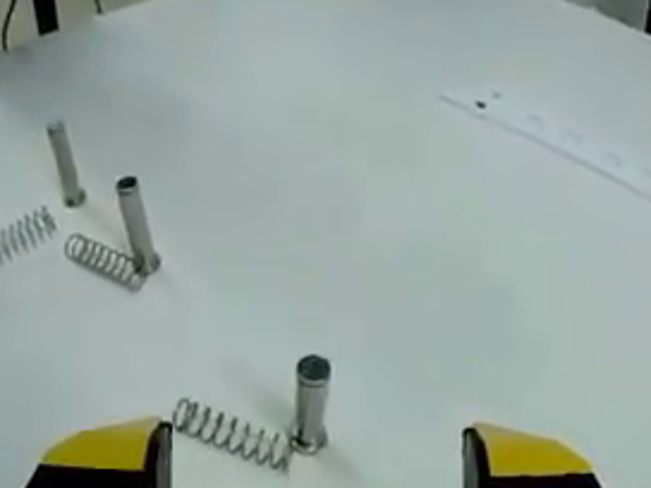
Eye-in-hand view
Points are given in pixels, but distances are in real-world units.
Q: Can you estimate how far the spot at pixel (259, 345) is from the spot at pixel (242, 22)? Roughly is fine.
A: About 18 in.
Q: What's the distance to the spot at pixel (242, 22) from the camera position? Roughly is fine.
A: About 22 in.
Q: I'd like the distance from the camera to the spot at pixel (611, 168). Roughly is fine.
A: About 15 in.
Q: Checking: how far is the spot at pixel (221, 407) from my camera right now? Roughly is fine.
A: About 8 in.
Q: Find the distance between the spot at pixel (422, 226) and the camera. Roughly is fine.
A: About 12 in.
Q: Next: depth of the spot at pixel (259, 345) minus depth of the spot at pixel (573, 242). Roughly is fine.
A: About -3 in.
